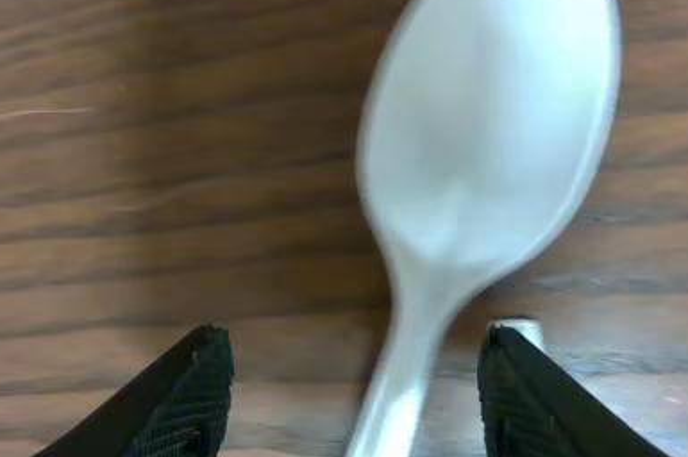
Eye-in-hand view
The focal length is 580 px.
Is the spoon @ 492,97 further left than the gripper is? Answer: no
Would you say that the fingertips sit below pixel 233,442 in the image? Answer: no
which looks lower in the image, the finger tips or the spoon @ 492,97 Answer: the finger tips
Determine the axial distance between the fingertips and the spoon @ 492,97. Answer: 0.022 m
